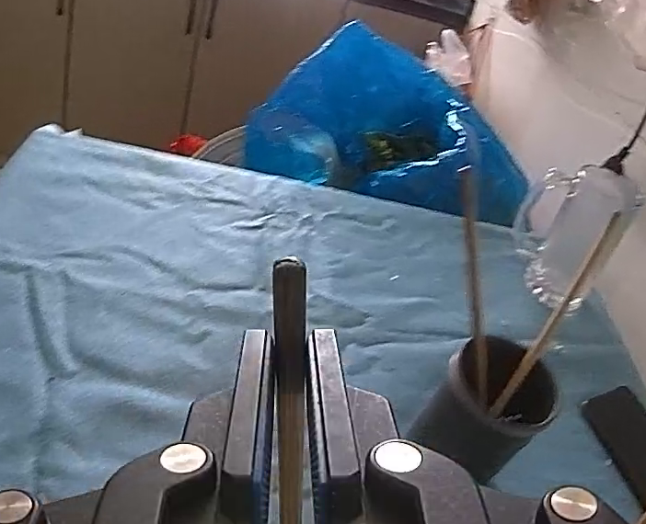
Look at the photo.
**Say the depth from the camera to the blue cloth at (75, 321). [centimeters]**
41.4 cm

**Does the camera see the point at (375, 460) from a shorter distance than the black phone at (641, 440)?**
yes

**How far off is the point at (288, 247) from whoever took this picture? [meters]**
0.564 m

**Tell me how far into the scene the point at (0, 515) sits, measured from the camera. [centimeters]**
6.4 cm

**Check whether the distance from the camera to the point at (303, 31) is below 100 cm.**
no

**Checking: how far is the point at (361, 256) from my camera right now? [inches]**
23.0 in

